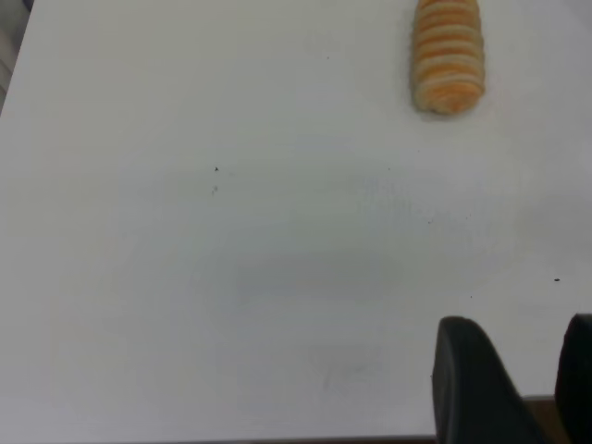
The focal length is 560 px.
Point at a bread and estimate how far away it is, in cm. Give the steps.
Pixel: (448, 56)
Edges: (411, 57), (484, 57)
Size in pixels = 484 − 411 = 73 px
Actual size ≈ 6.5 cm
Distance from the camera = focal length × actual size / size in pixels = 560 × 6.5 / 73 = 49.9 cm
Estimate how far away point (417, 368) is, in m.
0.425
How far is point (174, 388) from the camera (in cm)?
42.8
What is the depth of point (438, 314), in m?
0.443
